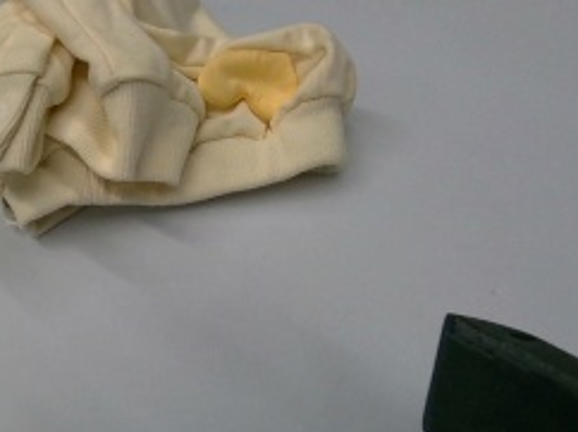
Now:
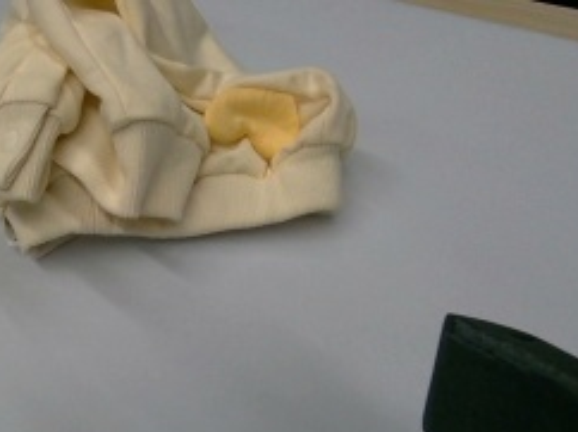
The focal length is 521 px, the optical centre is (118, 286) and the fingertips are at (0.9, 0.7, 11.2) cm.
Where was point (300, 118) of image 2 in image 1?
[296, 76]
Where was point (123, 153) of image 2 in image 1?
[113, 116]
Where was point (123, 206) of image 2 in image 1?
[116, 169]
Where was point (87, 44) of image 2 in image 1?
[71, 11]
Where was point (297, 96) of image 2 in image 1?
[292, 54]
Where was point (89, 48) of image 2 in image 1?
[74, 15]
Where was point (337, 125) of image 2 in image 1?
[335, 76]
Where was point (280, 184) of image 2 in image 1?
[280, 143]
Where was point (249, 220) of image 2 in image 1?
[251, 181]
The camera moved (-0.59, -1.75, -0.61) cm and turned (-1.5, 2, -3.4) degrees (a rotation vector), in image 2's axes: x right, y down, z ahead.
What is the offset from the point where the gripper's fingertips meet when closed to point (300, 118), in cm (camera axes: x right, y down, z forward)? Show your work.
Match in image 1: (296, 76)
Lens distortion: small
With the camera's turn undone = (296, 76) rotated by (1.5, -2, 3.4) degrees = (290, 73)
Parallax in y = 73 - 118 = -45 px
Pixels from centre = 73 - 286 = -213 px
Depth = (focal length · move down - pixels from centre · move ahead) / parallax = (521 · (-1.75) - (-213) · (-0.61)) / (-45) = (-911.75 - 129.93) / (-45) = -1041.68 / (-45) = 23.1 cm
Right of the camera = (x - centre x) · depth / focal length = (300 - 118) · 23.1 / 521 = 8.1 cm
Down from the camera = (y - centre y) · depth / focal length = (118 - 286) · 23.1 / 521 = -7.4 cm
From the fingertips = (right, down, depth) - fingertips = (8.1, -7.4, 23.1) - (0.9, 0.7, 11.2) = (7.2, -8.1, 11.9) cm
Between the fingers? no
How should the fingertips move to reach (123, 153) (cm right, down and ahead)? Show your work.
Match in image 1: (113, 116)
Lens distortion: small
With the camera's turn undone = (113, 116) rotated by (1.5, -2, 3.4) degrees = (105, 100)
Parallax in y = 100 - 153 = -53 px
Pixels from centre = 100 - 286 = -186 px
Depth = (focal length · move down - pixels from centre · move ahead) / parallax = (521 · (-1.75) - (-186) · (-0.61)) / (-53) = (-911.75 - 113.46) / (-53) = -1025.21 / (-53) = 19.3 cm
Right of the camera = (x - centre x) · depth / focal length = (123 - 118) · 19.3 / 521 = 0.2 cm
Down from the camera = (y - centre y) · depth / focal length = (153 - 286) · 19.3 / 521 = -4.9 cm
From the fingertips = (right, down, depth) - fingertips = (0.2, -4.9, 19.3) - (0.9, 0.7, 11.2) = (-0.7, -5.6, 8.1) cm
Between the fingers? no
